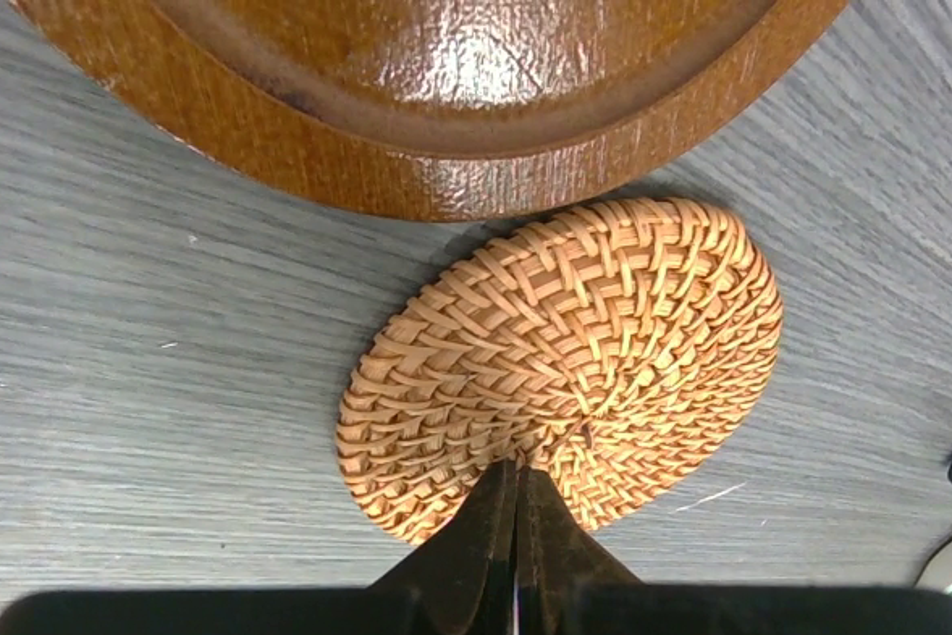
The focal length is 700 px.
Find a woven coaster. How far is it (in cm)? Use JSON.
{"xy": [574, 359], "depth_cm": 13.1}
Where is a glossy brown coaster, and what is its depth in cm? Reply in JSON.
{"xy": [403, 109], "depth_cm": 8.3}
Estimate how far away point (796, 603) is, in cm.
3.4
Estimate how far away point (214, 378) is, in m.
0.113
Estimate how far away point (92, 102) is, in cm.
7.9
